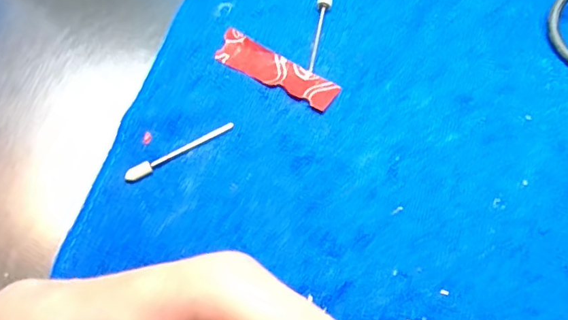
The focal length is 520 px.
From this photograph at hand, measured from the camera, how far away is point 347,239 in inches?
7.52

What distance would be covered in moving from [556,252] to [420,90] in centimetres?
8.3

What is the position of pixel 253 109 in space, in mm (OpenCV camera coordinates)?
(-13, -21, 222)

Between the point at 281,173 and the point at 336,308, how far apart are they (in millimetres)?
58

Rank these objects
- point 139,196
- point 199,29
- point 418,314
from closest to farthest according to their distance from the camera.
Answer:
point 418,314 → point 139,196 → point 199,29

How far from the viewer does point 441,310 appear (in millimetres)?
176

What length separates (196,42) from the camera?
244mm

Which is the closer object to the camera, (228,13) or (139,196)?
(139,196)

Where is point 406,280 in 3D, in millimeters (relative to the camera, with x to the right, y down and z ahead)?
(43, 43, 182)

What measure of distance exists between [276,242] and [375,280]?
39mm

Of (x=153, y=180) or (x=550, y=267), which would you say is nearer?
(x=550, y=267)

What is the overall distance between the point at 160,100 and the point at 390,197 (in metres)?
0.106

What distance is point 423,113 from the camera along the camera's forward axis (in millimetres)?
216

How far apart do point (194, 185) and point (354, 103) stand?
7.5cm

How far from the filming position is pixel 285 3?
25.3cm

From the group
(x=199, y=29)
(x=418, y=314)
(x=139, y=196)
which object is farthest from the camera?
(x=199, y=29)

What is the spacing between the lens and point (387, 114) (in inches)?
8.49

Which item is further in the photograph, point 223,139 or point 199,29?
point 199,29

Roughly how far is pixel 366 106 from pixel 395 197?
0.139 ft

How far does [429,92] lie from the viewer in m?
0.221

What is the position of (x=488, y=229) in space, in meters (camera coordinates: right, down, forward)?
(0.074, 0.026, 0.188)

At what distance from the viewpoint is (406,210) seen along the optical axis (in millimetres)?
195

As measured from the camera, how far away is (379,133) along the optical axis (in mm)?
212
